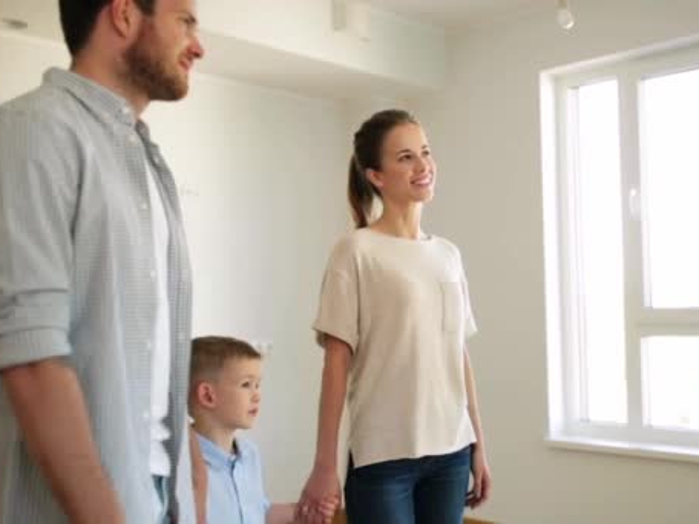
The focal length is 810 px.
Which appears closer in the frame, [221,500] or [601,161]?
[221,500]

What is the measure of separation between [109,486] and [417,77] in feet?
9.96

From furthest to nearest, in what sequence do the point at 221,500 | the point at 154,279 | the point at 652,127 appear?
the point at 652,127
the point at 221,500
the point at 154,279

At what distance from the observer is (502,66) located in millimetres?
3553

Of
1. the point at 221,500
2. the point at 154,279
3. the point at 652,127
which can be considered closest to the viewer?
the point at 154,279

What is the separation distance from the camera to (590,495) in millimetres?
3175

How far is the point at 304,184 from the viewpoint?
3896 mm

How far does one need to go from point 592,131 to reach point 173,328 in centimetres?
275

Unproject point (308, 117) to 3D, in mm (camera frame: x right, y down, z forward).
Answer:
(-195, -700, 3928)

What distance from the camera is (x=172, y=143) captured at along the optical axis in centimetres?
337

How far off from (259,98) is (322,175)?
497mm

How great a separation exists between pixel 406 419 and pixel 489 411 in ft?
6.20

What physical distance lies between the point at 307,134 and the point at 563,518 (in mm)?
2089

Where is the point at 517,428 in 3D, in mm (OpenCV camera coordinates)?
(719, 713, 3433)

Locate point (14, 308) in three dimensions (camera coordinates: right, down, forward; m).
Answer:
(-0.34, 0.05, 0.86)

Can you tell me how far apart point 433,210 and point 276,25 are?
1.18m

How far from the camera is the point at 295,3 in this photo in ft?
10.5

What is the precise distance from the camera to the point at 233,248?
11.8ft

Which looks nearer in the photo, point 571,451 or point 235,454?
point 235,454

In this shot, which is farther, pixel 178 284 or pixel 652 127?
pixel 652 127

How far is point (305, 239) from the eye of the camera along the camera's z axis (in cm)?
390

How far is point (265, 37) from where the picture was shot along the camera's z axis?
122 inches

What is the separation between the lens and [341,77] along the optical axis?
141 inches
